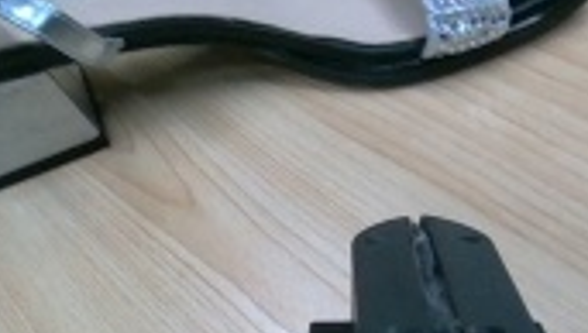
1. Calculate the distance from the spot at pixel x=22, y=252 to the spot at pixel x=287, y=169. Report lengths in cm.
~8.9 cm.
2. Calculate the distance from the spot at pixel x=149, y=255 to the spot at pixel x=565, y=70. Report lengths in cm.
~15.5 cm.
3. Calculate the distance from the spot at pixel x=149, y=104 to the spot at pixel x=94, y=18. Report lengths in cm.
~4.6 cm.
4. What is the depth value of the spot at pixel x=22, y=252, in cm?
~24.6 cm.
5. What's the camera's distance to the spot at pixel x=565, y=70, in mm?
~259 mm.
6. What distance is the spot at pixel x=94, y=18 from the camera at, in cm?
~25.2 cm.
